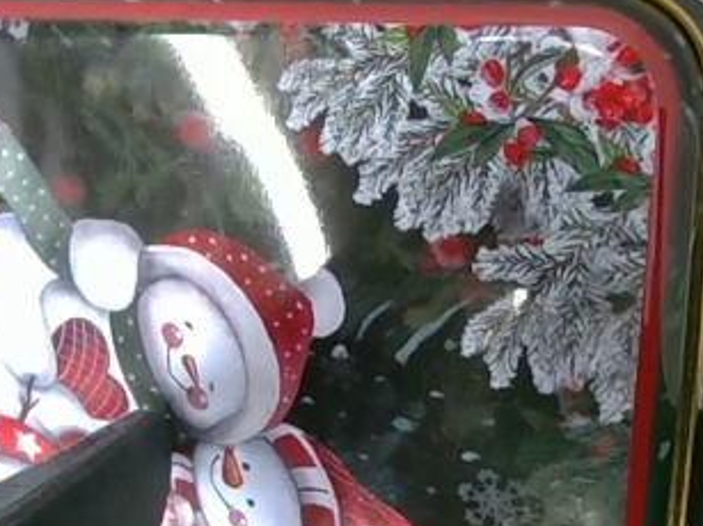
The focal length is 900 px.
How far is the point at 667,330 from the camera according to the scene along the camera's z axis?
109mm

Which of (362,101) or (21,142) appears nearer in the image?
(362,101)

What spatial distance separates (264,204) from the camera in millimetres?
129

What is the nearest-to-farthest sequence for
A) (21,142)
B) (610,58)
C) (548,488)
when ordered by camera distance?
(610,58), (548,488), (21,142)

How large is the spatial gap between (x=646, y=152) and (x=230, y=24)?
0.058 meters

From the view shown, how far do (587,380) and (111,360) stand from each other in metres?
0.079

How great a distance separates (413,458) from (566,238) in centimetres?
4.2

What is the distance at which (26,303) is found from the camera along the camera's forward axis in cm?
15.6

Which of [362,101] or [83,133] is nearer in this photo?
[362,101]

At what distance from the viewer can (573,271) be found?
0.111m

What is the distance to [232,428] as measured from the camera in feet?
0.477

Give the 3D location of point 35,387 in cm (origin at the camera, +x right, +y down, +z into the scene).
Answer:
(-5.5, 2.2, 16.2)

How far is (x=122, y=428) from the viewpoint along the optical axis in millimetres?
134

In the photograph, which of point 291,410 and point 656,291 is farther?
point 291,410

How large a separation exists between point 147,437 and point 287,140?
5.1cm

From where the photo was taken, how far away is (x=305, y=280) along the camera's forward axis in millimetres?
130

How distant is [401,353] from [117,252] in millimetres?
49

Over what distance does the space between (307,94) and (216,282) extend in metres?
0.033

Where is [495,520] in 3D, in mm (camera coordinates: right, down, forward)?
(21, 37, 127)

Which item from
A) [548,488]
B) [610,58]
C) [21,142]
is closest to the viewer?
[610,58]

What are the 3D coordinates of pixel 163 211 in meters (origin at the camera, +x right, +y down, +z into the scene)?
(-0.027, -0.007, 0.137)

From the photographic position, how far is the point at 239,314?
13.7cm

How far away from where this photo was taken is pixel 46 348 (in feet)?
0.516
